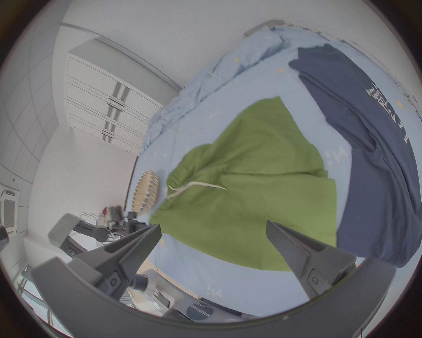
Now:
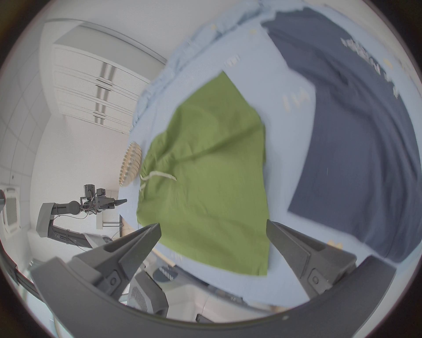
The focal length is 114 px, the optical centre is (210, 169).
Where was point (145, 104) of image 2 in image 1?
[160, 130]
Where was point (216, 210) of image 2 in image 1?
[267, 257]
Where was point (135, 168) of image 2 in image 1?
[152, 199]
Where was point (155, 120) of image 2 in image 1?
[176, 151]
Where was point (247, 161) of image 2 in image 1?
[301, 215]
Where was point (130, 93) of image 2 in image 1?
[142, 115]
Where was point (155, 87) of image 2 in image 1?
[171, 114]
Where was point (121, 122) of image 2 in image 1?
[130, 143]
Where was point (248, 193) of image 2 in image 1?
hidden
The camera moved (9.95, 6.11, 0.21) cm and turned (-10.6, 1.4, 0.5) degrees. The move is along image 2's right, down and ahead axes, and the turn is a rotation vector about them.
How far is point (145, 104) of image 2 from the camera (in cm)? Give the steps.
In image 1: (160, 130)
Lens distortion: too large to triangulate
Depth ≈ 81.4 cm
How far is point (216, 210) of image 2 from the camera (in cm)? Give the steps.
In image 1: (267, 257)
Lens distortion: too large to triangulate
Depth ≈ 20.5 cm
